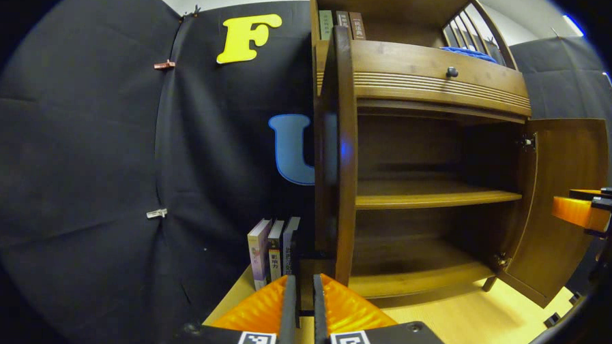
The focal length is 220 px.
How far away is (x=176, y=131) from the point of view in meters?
0.813

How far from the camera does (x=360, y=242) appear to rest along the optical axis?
0.787 m

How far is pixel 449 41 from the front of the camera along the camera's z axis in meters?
0.635

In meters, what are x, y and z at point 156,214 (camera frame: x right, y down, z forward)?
(-0.627, 0.202, 0.747)

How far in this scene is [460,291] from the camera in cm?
47.0

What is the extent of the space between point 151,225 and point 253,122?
0.658m

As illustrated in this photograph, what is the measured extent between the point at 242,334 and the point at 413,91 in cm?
46.1

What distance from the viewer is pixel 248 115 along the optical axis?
0.825 m

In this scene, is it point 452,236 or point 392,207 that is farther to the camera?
point 452,236

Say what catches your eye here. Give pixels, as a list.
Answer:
- tall narrow strip (338, 149)

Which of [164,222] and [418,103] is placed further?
[164,222]

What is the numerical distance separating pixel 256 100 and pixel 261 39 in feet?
1.112

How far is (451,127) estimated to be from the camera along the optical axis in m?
0.686

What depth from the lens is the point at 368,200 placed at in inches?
17.20

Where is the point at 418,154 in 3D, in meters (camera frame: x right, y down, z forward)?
(0.405, -0.070, 0.709)

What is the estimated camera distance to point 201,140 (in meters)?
0.832

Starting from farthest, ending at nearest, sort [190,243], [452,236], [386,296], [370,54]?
[190,243] → [452,236] → [386,296] → [370,54]

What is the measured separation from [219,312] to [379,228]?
25.31 inches
